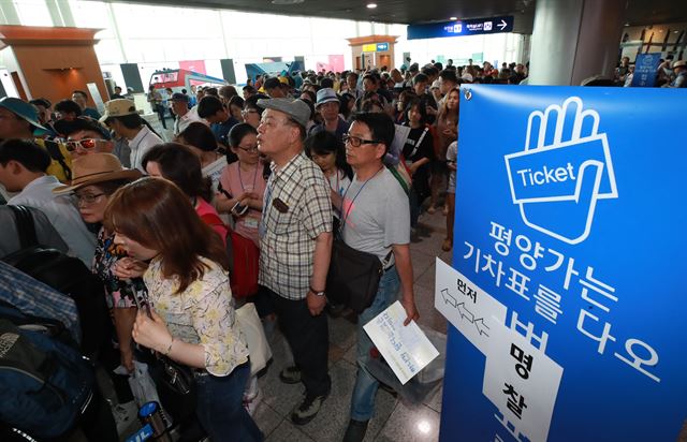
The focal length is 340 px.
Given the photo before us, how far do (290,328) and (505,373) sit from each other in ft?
4.11

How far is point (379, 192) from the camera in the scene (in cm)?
167

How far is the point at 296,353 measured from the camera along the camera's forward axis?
6.87 ft

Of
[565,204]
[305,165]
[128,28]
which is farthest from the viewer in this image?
[128,28]

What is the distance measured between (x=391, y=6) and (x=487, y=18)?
467cm

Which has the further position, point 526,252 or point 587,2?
point 587,2

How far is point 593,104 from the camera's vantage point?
728 millimetres

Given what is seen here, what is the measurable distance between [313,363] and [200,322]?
3.40 ft

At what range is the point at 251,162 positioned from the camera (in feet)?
8.45

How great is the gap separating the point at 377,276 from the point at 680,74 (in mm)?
8568

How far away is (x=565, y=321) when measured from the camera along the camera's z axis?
3.03 ft

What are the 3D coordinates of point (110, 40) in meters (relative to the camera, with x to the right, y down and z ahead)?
(-12.34, -9.56, 17.77)

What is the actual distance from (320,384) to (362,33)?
31922 millimetres

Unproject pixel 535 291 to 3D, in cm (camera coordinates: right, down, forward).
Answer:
(56, 20, 98)

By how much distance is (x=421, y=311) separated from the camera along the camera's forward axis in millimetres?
2971

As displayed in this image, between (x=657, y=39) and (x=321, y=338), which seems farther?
(x=657, y=39)

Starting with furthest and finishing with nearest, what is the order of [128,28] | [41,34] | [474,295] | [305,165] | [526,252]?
[128,28], [41,34], [305,165], [474,295], [526,252]

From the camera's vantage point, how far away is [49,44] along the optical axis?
35.5 feet

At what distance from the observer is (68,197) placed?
215cm

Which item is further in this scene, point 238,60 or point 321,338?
point 238,60

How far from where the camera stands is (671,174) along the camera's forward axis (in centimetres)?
64

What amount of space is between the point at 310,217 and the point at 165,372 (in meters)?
0.97

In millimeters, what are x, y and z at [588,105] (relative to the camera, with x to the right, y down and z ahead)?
(536, -252, 735)
